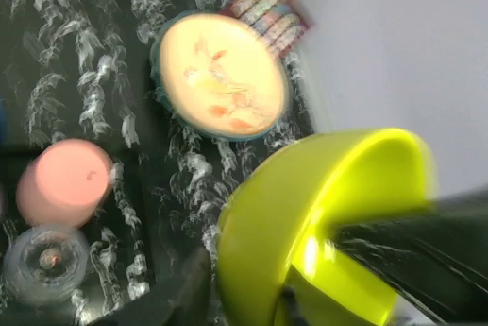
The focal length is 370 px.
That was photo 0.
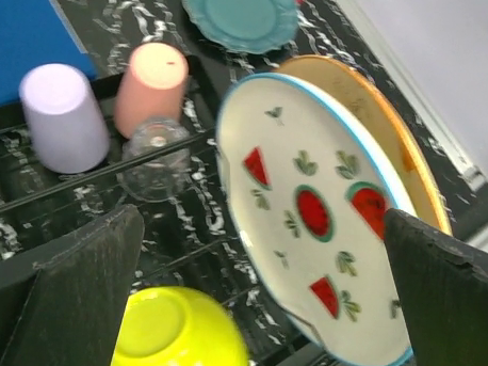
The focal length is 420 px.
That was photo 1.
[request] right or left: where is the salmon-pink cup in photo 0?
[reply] left
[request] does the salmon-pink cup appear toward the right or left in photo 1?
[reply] left
